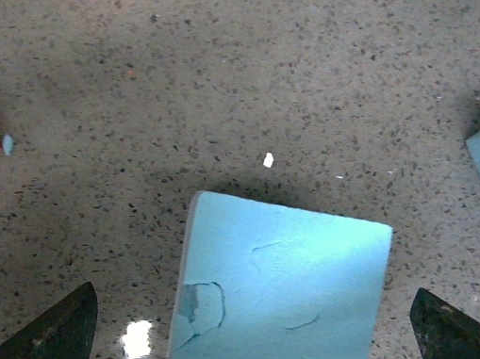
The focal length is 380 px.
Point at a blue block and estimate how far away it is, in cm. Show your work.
Pixel: (279, 293)
Edge pixels: (177, 298), (371, 332)
Size in the image = √((371 − 177)² + (332 − 298)²) = 197 px
True size ≈ 5.6 cm
Distance = focal length × true size ÷ size in the image = 380 × 5.6 ÷ 197 = 10.8 cm
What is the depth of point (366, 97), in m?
0.170
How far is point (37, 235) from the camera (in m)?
0.154
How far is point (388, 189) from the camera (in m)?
0.172
